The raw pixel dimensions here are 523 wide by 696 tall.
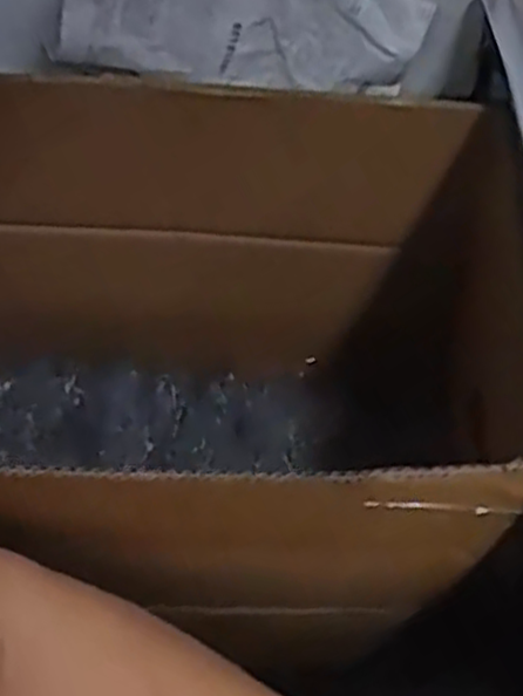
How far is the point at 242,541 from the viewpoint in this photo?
47.0 centimetres

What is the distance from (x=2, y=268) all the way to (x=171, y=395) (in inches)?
7.91

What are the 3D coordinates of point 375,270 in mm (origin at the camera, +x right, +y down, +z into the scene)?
(108, -74, 809)

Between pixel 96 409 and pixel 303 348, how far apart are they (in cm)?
21.1

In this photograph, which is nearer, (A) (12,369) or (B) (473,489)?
(B) (473,489)

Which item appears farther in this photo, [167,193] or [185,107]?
[167,193]

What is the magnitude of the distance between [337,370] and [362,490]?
44.1cm

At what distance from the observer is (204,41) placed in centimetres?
68.9

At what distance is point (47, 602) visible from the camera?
1.180 ft

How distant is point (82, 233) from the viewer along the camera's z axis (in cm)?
75.8

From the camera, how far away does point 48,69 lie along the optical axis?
0.63 meters

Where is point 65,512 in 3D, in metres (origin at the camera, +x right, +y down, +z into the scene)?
(-0.099, 0.083, 0.454)

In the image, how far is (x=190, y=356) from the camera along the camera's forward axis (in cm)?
88.4

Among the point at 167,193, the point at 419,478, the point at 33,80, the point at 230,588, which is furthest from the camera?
the point at 167,193

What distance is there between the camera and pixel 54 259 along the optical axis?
782 mm

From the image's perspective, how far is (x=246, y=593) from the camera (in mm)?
527

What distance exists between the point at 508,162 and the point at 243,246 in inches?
9.90

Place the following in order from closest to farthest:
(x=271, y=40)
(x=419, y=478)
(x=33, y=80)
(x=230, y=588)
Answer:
(x=419, y=478) → (x=230, y=588) → (x=33, y=80) → (x=271, y=40)

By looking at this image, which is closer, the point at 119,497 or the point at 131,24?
the point at 119,497

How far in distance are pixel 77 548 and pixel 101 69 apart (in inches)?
14.63

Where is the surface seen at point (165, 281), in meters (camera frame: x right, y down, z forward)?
(-0.089, -0.063, 0.815)

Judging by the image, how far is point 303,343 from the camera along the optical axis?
0.88 metres

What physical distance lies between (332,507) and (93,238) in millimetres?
406
